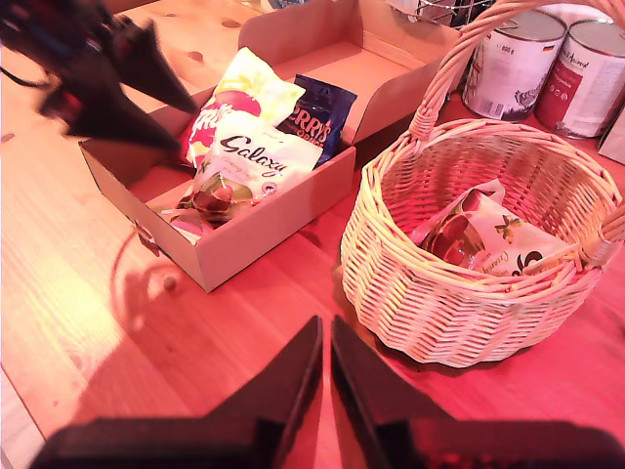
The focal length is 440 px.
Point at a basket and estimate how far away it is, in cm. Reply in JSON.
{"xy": [430, 304], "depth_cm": 29.4}
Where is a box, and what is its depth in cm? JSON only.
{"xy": [245, 245], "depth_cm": 39.5}
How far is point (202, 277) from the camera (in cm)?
38.2
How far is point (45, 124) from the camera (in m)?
0.558
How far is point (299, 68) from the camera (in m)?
0.602
